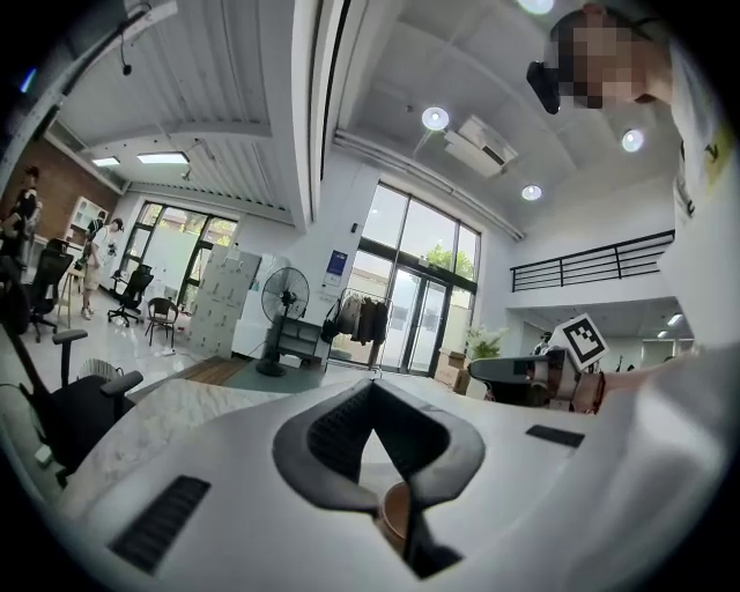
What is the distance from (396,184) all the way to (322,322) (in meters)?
3.845

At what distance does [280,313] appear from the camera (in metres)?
2.518

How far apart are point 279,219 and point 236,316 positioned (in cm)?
193.4

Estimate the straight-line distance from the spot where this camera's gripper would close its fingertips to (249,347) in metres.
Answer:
2.950

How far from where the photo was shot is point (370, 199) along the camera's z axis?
145.57 inches

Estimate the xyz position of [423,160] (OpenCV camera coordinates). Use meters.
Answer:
(1.416, -3.573, 3.822)

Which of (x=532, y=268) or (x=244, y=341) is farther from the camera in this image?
(x=532, y=268)

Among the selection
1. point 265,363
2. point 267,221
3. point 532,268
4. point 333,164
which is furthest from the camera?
point 532,268

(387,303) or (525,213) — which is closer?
(387,303)

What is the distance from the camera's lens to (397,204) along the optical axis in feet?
13.680

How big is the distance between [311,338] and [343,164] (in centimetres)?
391.8

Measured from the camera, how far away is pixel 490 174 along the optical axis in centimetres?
337.6

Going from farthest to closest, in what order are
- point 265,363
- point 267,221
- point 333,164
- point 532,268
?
1. point 532,268
2. point 333,164
3. point 267,221
4. point 265,363

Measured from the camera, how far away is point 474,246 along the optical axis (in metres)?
4.870

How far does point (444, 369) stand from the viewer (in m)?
3.678

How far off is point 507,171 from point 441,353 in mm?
5292

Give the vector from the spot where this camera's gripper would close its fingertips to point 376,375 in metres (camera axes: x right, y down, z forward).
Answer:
(0.120, 1.560, 3.230)

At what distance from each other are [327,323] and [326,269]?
1007mm

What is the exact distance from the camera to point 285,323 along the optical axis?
9.219 feet

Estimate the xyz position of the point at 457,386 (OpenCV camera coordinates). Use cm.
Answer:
(182.2, 191.3, 318.7)

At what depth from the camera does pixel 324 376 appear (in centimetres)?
258.4

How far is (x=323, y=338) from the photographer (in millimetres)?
3050

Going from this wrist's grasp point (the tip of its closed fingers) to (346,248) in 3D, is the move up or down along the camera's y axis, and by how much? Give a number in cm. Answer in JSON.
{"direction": "up", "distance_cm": 100.4}

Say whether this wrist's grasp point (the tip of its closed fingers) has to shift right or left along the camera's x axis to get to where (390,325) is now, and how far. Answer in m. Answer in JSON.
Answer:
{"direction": "right", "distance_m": 0.447}

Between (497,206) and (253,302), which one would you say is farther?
(497,206)

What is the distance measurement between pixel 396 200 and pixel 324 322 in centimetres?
348.1

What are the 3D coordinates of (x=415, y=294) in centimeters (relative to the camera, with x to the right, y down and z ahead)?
(109.3, -2.8, 410.1)
